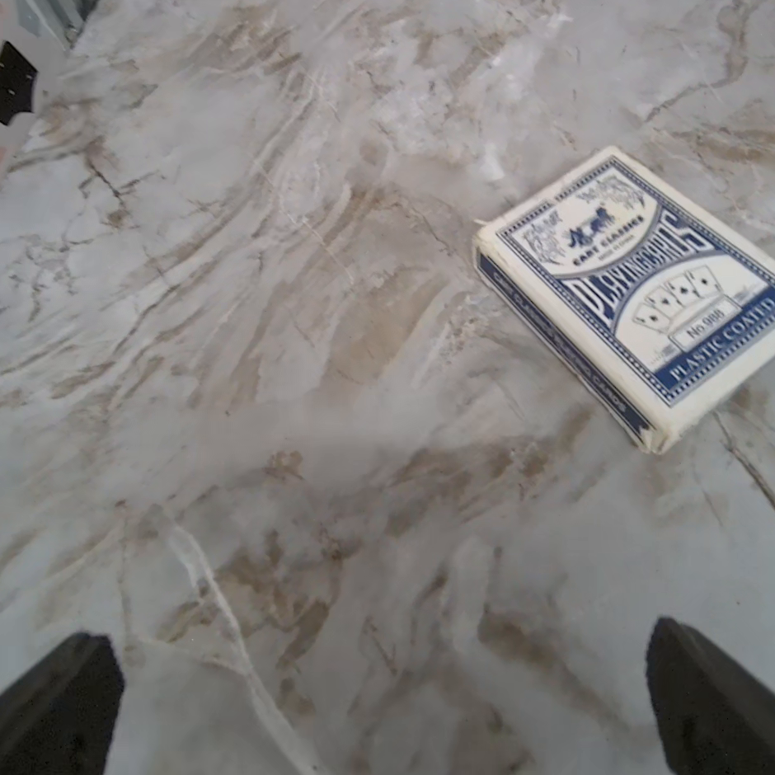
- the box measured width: 0.09 meters
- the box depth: 0.17 meters
